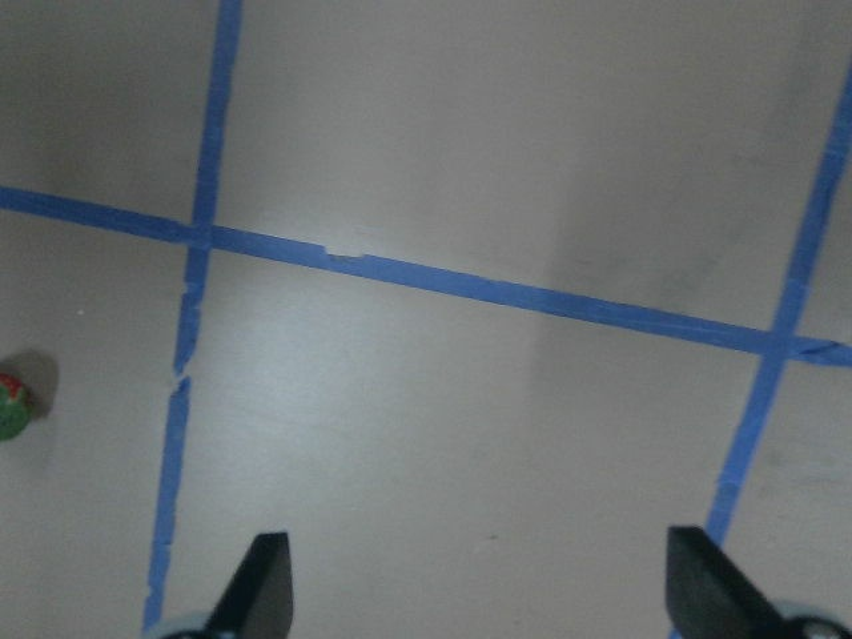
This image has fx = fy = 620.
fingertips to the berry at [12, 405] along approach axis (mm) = 116
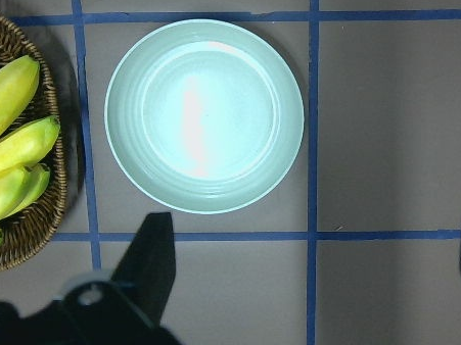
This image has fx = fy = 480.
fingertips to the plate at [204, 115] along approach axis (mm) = 333
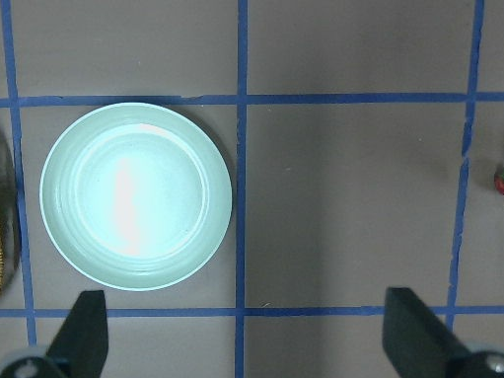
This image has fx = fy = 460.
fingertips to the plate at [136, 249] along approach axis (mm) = 330
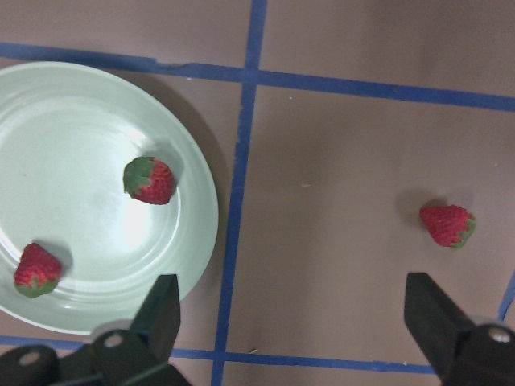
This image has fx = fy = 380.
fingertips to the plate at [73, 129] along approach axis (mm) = 108
